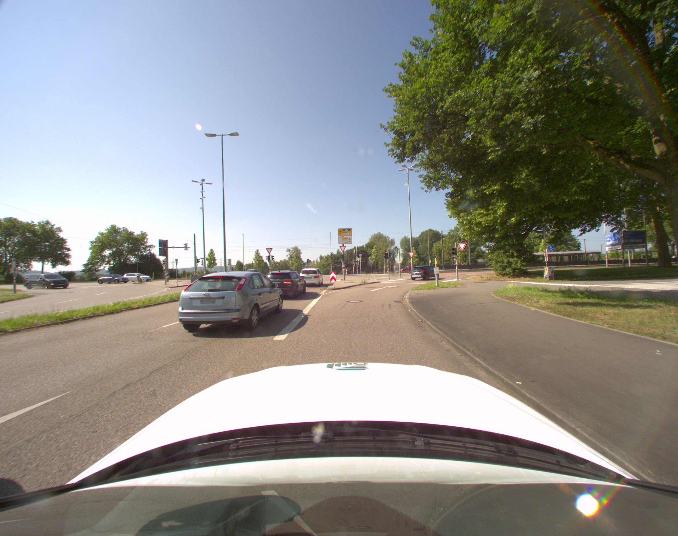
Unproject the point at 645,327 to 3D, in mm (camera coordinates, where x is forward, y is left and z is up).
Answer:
(4721, -5610, -1123)

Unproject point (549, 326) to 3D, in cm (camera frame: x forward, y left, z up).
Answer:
(519, -422, -122)

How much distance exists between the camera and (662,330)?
14.9 ft

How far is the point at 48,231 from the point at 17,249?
8818mm

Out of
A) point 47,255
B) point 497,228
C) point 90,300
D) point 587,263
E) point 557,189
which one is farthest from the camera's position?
point 47,255

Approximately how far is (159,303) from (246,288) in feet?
26.5

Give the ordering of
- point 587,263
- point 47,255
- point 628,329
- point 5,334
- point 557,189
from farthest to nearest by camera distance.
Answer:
1. point 47,255
2. point 587,263
3. point 557,189
4. point 5,334
5. point 628,329

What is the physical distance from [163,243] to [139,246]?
44.4 meters

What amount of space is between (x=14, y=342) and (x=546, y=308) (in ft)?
42.4

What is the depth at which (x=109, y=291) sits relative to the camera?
2539 cm

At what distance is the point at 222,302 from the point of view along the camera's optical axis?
5.78 meters

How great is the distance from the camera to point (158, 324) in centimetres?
726

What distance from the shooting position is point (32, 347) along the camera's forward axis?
5.23m

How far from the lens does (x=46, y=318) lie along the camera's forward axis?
25.3 ft

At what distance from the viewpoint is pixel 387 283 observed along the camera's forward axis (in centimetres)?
2318

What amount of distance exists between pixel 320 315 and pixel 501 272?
905 inches

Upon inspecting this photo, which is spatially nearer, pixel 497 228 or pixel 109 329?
pixel 109 329

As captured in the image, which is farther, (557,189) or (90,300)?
(90,300)

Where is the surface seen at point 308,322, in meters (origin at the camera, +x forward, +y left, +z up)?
(7.24, 1.00, -1.58)

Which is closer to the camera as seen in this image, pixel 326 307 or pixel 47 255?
pixel 326 307

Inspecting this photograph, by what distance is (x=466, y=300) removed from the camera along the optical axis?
9343mm

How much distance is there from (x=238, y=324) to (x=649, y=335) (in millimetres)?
8109

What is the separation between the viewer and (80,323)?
7.69 metres
